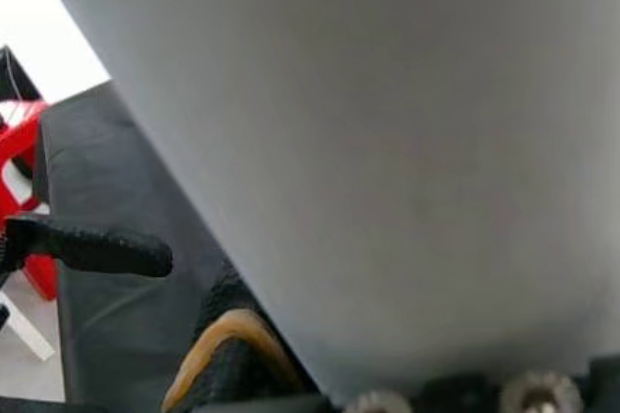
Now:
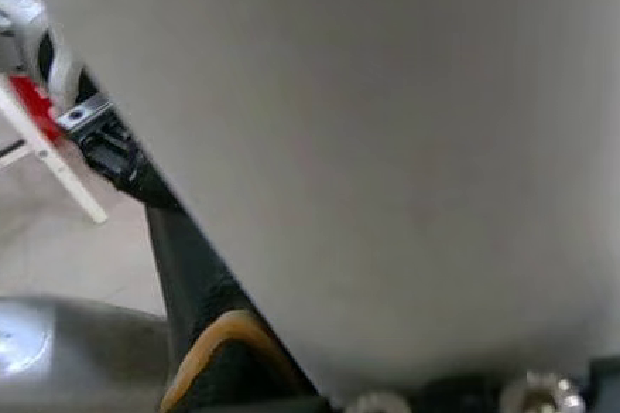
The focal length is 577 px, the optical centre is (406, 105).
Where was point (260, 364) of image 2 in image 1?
on the gripper
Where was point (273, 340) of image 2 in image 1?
on the gripper
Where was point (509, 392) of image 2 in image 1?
on the gripper
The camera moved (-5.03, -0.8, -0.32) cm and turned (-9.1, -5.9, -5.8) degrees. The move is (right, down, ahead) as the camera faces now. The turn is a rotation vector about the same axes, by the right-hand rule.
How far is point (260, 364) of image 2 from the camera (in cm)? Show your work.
In image 1: it moves with the camera, so can't triangulate
Depth by eye ≈ 6.8 cm
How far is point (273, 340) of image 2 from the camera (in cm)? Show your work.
In image 1: it moves with the camera, so can't triangulate
Depth by eye ≈ 6.9 cm
